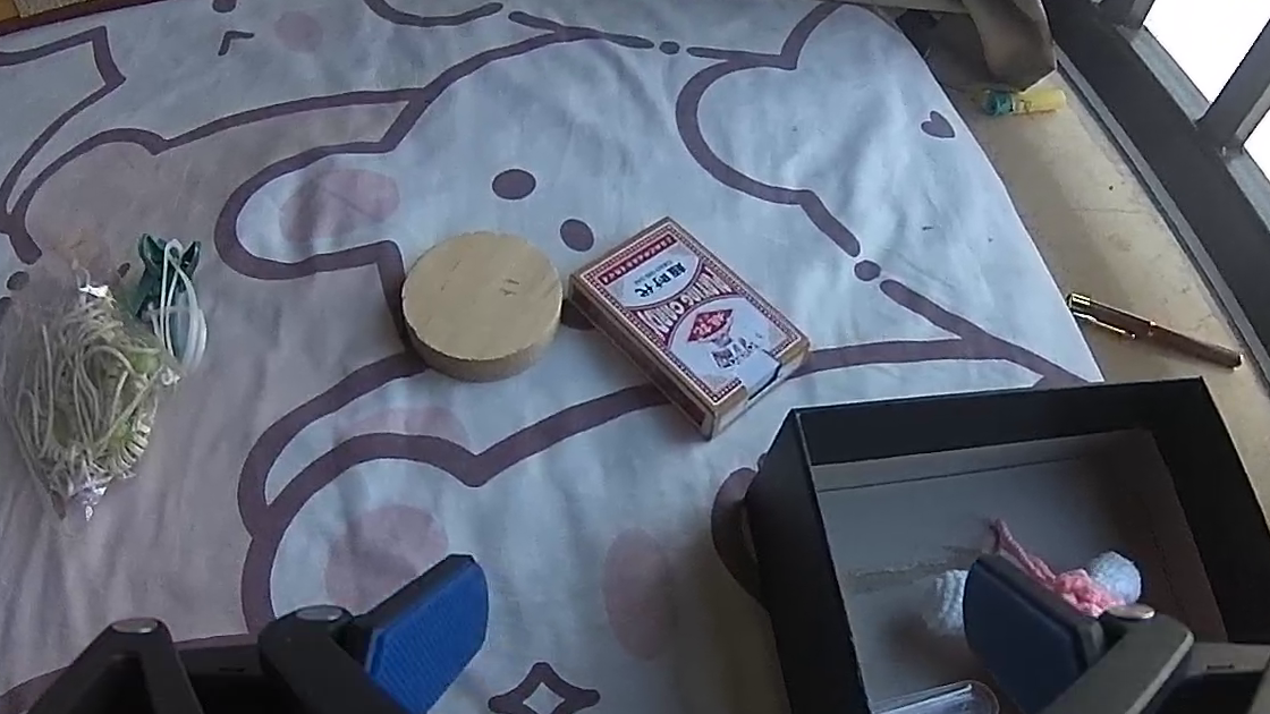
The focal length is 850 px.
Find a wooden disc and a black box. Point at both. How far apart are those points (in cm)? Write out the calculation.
Wooden disc: at (484, 298), depth ≈ 33.1 cm
Black box: at (869, 498), depth ≈ 32.2 cm
Offset across the image ≈ 17.1 cm
Depth offset = 33.1 - 32.2 = 0.9 cm
Distance = √(offset across the image² + depth offset²) = √(17.1² + 0.9²) = 17.1 cm
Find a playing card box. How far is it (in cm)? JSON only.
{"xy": [660, 294], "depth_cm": 34.7}
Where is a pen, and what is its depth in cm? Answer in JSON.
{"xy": [1114, 319], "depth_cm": 48.6}
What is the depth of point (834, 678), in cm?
24.3
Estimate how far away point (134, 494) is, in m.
0.270
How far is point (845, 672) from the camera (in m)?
0.233
